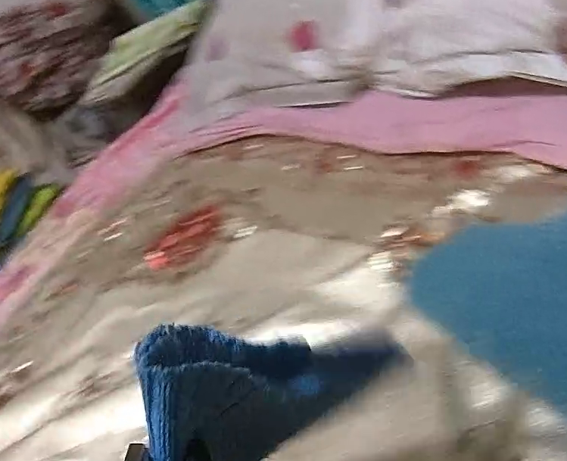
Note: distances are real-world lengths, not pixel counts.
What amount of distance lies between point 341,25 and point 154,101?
93.1 centimetres

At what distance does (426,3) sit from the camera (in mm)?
395

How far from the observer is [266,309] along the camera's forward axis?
0.403m

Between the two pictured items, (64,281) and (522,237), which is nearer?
(522,237)

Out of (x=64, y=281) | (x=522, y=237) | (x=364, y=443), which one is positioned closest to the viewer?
(x=522, y=237)

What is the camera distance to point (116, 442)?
367mm

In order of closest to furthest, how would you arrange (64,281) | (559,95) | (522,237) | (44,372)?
(522,237)
(559,95)
(44,372)
(64,281)

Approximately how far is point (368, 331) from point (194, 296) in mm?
198

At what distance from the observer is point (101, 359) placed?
0.474 meters

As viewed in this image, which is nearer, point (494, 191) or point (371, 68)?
point (494, 191)

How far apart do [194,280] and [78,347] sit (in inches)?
5.34

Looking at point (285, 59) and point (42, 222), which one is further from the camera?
point (42, 222)

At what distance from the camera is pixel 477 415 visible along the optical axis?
235mm

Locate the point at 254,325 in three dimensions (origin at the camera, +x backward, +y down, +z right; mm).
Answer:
(-396, 67, -20)

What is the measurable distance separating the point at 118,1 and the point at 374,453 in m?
1.861

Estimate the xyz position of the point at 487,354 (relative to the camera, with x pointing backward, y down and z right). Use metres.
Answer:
(-0.218, 0.047, 0.085)

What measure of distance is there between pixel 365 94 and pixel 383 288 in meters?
0.228

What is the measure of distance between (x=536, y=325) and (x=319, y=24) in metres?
0.398

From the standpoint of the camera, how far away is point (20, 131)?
1760 millimetres

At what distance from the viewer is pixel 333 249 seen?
41.9 cm

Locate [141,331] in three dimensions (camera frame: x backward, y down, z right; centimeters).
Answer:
(-47.9, 8.8, -12.4)

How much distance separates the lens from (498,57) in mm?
344

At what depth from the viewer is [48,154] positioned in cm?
175.8
